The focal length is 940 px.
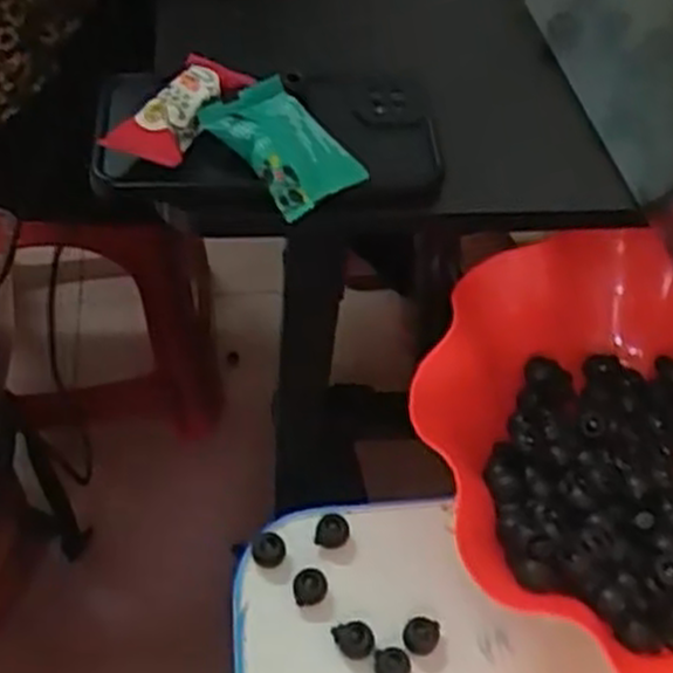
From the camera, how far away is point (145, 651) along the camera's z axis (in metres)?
1.074

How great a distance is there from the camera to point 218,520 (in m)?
1.254

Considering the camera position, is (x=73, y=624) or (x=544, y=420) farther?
(x=73, y=624)

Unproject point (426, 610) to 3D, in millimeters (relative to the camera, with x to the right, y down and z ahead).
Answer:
(40, 122, 431)

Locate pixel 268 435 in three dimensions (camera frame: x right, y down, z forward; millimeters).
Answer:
(-91, 133, 1271)

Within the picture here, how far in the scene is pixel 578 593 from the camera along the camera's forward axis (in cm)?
39.4

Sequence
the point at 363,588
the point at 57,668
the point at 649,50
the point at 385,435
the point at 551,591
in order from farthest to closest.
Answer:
the point at 57,668, the point at 385,435, the point at 649,50, the point at 363,588, the point at 551,591

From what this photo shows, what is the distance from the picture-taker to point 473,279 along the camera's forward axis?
466 millimetres

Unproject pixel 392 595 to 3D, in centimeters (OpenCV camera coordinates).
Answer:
(2.5, 11.7, 43.5)

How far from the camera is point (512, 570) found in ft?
1.302

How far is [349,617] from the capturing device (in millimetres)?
431

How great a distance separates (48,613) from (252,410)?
0.362 m

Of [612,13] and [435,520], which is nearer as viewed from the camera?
[435,520]

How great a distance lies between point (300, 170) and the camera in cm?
42.0

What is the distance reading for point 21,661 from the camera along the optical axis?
1036mm

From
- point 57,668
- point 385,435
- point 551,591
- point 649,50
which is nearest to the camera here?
point 551,591

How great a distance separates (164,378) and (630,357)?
27.93 inches

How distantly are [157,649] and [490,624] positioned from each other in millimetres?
733

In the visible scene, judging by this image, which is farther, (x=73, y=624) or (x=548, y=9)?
(x=73, y=624)

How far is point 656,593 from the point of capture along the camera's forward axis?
0.405m

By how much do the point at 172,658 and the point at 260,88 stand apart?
2.628 ft

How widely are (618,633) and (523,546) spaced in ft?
0.169

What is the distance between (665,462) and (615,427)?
29mm
